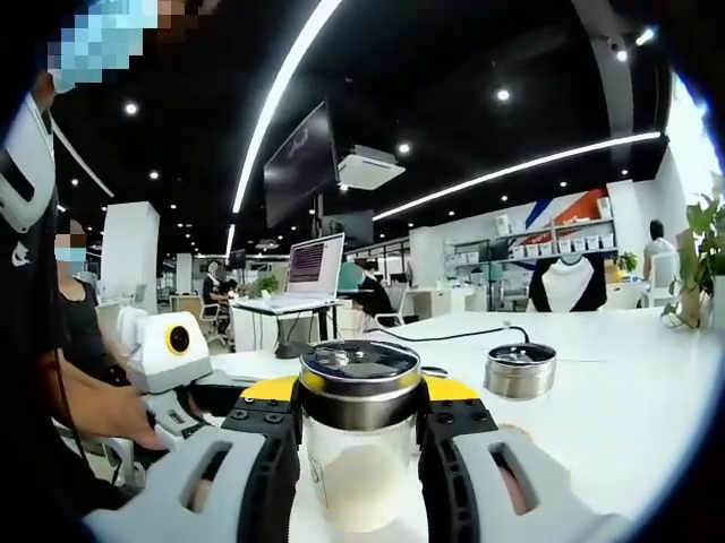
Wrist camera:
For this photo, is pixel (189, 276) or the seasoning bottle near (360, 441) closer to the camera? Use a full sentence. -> Measured from the camera, the closer of pixel (189, 276) and the seasoning bottle near (360, 441) is the seasoning bottle near (360, 441).
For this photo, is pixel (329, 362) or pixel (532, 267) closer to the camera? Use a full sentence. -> Measured from the camera, the closer of pixel (329, 362) and pixel (532, 267) is pixel (329, 362).
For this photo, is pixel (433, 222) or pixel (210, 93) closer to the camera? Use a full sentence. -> Measured from the camera, the closer of pixel (433, 222) and pixel (210, 93) is pixel (210, 93).
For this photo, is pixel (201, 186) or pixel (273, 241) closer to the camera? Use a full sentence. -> Measured from the camera, the closer of pixel (201, 186) and pixel (273, 241) is pixel (201, 186).
